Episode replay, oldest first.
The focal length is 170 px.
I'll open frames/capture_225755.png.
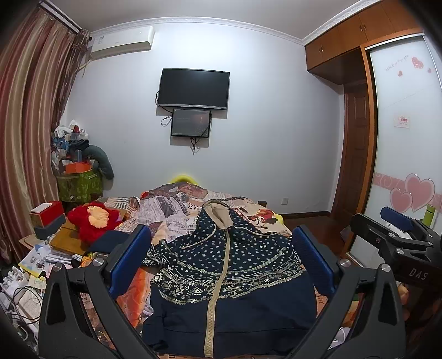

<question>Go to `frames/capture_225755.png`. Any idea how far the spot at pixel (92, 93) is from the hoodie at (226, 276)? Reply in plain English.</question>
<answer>Taking depth into account, the spot at pixel (92, 93) and the hoodie at (226, 276) are 2.27 metres apart.</answer>
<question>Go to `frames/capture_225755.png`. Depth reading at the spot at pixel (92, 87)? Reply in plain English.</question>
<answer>The z-distance from the camera to the spot at pixel (92, 87) is 1.40 metres.</answer>
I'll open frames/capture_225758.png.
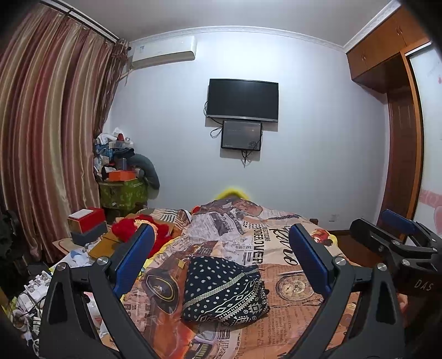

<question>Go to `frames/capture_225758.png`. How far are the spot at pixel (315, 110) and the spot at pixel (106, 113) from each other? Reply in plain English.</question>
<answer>The 3D distance between the spot at pixel (315, 110) and the spot at pixel (106, 113) comes to 2.52 metres.</answer>
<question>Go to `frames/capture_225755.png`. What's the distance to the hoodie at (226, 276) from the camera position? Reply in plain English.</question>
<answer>The distance between the camera and the hoodie at (226, 276) comes out to 0.40 metres.</answer>
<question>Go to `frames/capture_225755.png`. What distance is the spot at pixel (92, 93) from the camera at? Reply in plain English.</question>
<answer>From where the picture was taken, the spot at pixel (92, 93) is about 1.42 metres away.</answer>
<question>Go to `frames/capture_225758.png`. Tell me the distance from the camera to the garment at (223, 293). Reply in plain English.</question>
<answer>The z-distance from the camera to the garment at (223, 293) is 0.36 metres.</answer>
